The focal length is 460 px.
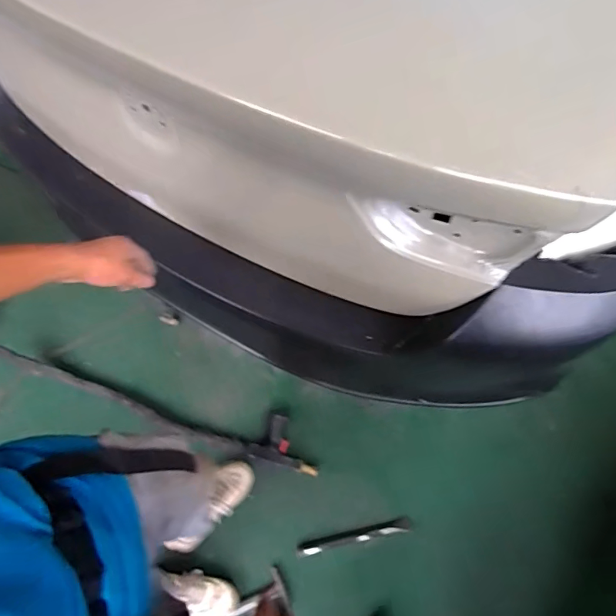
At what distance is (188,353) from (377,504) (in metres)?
0.731

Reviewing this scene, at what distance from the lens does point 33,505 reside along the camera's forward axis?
15.35 inches

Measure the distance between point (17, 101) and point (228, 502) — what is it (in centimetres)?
107.0

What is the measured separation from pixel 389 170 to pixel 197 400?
109.0 centimetres

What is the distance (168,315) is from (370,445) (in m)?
0.760

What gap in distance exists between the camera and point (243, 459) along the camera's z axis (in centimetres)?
133.1

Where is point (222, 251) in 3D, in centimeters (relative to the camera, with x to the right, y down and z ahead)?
(-15.6, -10.2, 83.9)

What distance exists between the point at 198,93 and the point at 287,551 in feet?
3.741

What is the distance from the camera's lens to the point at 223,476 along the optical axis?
1.273 m

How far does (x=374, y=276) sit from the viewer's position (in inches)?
28.39

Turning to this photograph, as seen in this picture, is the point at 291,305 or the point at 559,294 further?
the point at 291,305

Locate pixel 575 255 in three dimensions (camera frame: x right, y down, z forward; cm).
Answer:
(41.9, -8.2, 71.9)

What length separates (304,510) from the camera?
1.292 meters

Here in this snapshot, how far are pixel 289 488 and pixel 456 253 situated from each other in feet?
3.055

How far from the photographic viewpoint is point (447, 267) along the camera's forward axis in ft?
2.148

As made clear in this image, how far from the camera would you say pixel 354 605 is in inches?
46.30

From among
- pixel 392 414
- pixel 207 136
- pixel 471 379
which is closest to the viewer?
pixel 207 136

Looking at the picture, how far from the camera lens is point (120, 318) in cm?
150.5

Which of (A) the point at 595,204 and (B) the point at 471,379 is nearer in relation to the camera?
(A) the point at 595,204

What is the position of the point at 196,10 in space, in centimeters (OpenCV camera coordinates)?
(-18.1, -48.3, 74.7)

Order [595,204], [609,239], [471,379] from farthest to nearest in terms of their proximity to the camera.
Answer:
[471,379], [609,239], [595,204]

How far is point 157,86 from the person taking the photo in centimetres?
61.9

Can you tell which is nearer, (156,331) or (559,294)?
(559,294)
